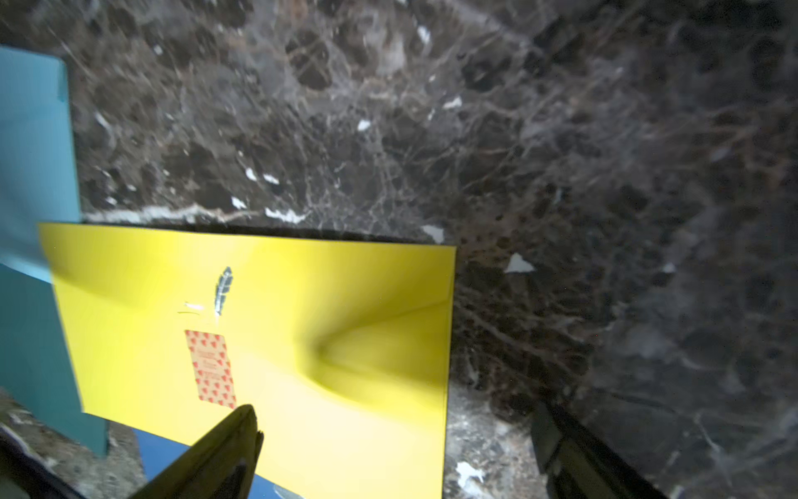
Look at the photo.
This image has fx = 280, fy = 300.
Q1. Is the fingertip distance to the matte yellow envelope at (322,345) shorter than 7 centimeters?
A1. Yep.

